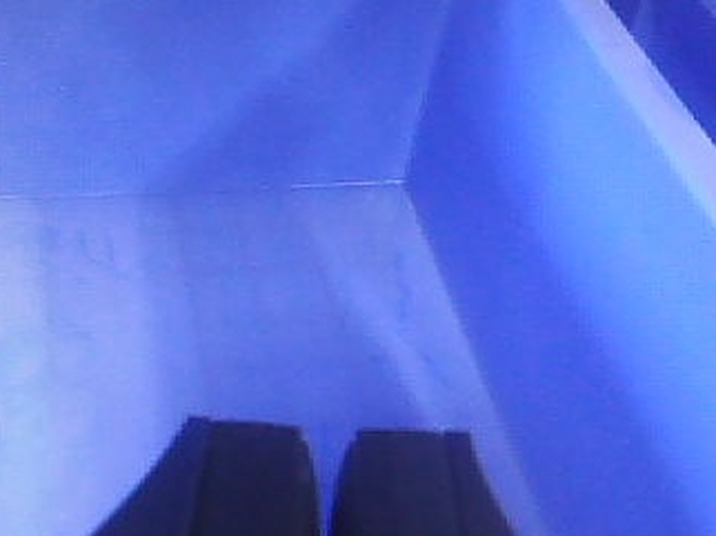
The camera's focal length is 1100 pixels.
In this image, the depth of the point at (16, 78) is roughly 19 inches.
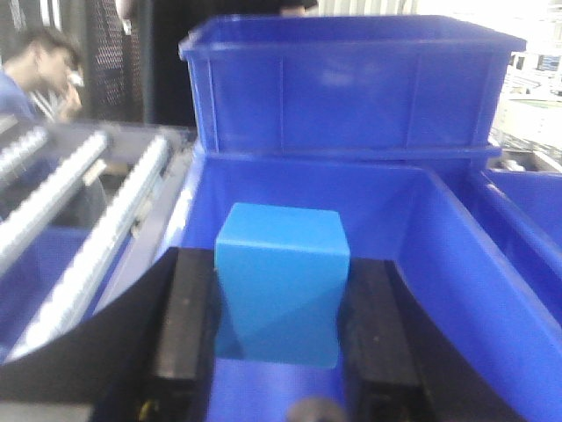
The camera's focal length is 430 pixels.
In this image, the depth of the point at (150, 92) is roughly 49 inches.
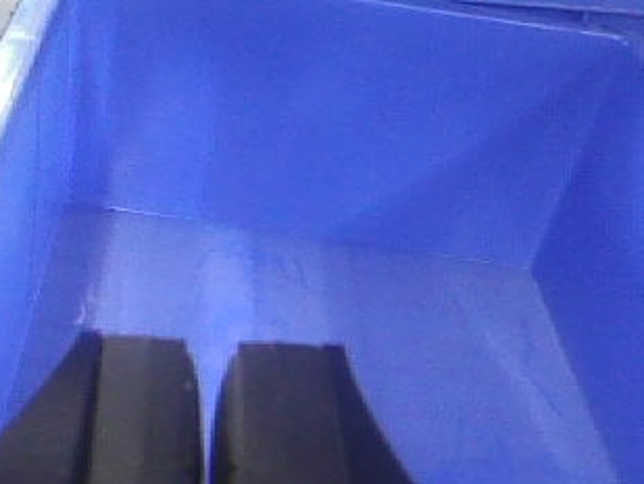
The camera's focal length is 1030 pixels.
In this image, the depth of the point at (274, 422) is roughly 4 inches.
